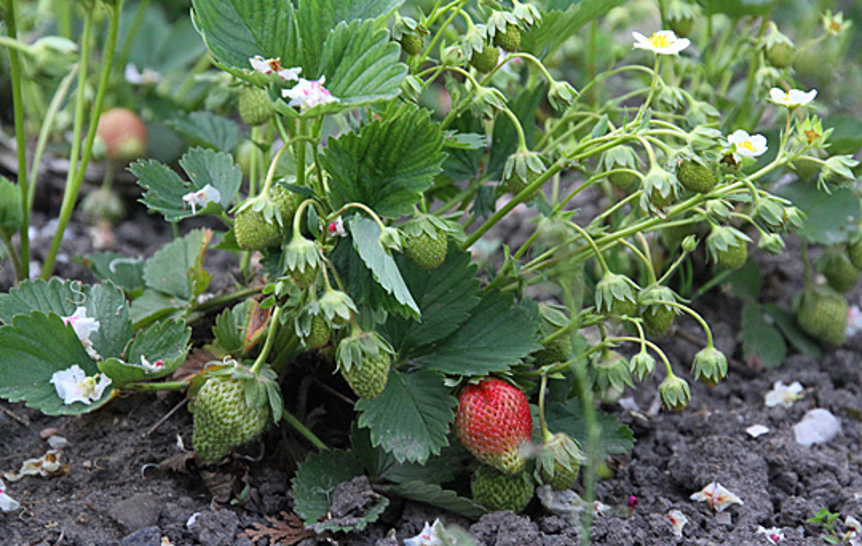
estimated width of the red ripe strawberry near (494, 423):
3 cm
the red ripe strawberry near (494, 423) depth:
52 cm
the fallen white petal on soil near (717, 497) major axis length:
2 cm
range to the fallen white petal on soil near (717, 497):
57 cm
